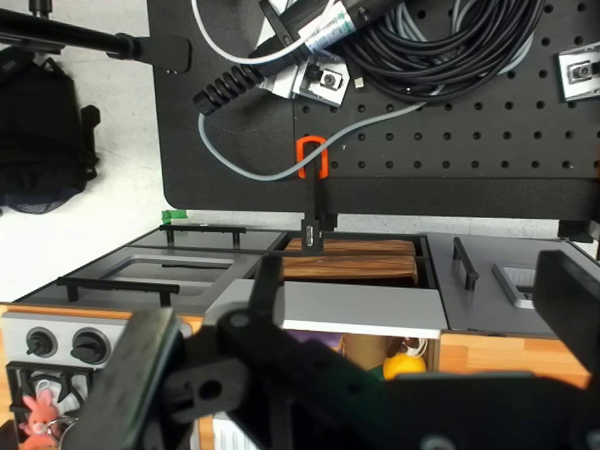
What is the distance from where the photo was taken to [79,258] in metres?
1.407

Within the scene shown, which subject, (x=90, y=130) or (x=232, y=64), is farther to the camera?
(x=90, y=130)

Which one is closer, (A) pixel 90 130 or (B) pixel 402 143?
(B) pixel 402 143

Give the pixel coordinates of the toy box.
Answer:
[323, 335]

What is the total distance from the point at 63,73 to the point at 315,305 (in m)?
0.954

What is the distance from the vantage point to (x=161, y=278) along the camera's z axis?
89.6cm

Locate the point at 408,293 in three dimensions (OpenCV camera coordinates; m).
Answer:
(0.176, 0.111, 0.740)

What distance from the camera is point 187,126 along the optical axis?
1.549 feet

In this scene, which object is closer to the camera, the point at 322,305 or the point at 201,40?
the point at 201,40

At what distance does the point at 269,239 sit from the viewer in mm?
1119

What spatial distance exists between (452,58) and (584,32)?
111mm

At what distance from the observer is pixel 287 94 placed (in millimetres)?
413

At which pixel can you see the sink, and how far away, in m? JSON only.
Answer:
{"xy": [518, 283], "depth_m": 0.737}

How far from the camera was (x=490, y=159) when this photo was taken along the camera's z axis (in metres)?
0.403

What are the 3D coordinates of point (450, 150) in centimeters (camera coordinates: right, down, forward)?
(13.6, -6.7, 40.9)

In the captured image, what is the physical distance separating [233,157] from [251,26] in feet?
0.397

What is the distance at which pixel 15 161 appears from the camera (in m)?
1.108

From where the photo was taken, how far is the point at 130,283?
2.574 feet

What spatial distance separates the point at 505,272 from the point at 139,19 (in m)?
1.016
